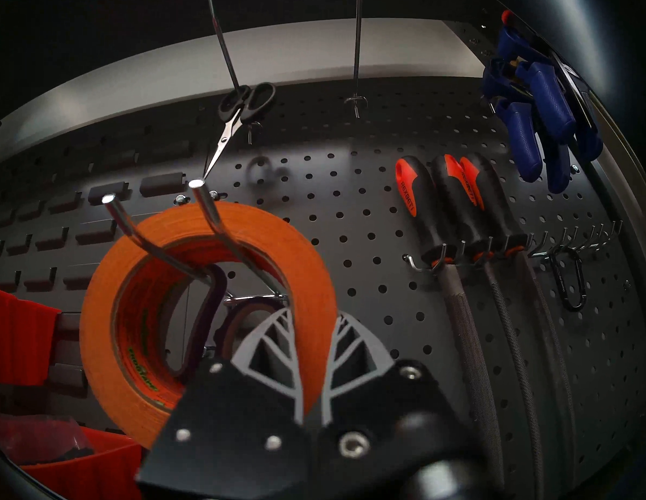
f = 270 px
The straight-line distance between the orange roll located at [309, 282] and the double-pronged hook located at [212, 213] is 5.1 cm.
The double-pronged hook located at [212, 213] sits 8.5 cm from the camera.
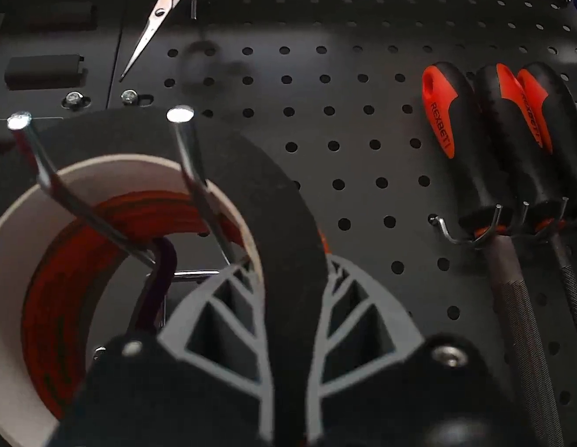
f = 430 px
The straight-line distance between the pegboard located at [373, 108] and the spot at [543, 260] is 13.2 cm.
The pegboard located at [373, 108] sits 26.2 cm from the camera.
